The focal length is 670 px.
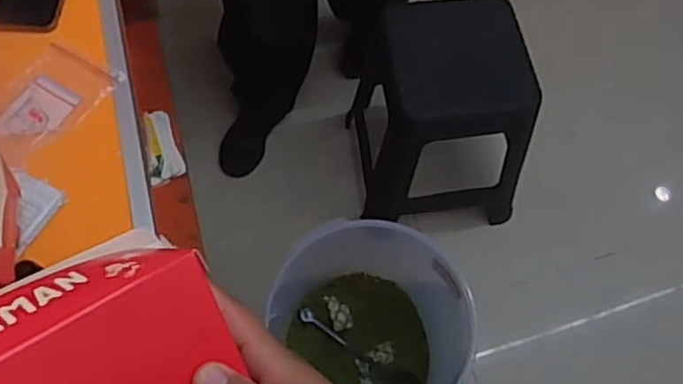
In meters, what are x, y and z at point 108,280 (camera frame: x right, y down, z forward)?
(-0.117, 0.044, 0.352)

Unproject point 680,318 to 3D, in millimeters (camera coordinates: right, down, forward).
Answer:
(799, 296, 1586)

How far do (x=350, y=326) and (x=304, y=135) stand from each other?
796mm

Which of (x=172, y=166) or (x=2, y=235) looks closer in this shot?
(x=2, y=235)

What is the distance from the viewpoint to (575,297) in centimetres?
163.4

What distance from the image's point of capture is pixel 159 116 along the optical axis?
1467mm

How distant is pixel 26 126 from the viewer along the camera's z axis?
28.34 inches

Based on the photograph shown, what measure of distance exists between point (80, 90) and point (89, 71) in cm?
2.7

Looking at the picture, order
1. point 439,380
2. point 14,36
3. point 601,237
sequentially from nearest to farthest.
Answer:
point 14,36, point 439,380, point 601,237

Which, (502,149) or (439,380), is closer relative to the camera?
(439,380)

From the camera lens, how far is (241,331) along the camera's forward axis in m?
0.402

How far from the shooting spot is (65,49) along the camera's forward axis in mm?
766

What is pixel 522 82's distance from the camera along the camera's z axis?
4.111 ft

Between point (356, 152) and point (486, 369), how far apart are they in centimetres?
56.6

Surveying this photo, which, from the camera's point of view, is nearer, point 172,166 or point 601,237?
point 172,166

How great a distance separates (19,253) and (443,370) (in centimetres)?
54.6

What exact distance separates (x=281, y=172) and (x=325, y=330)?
820 millimetres

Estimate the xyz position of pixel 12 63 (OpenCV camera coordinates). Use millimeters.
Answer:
(-361, -143, 751)

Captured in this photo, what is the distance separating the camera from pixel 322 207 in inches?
66.73

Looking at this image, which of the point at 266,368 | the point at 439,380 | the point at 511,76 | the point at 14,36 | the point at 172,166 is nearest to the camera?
the point at 266,368

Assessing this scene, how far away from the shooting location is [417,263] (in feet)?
2.909

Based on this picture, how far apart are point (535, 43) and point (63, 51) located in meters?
1.743

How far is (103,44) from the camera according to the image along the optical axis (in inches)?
30.37
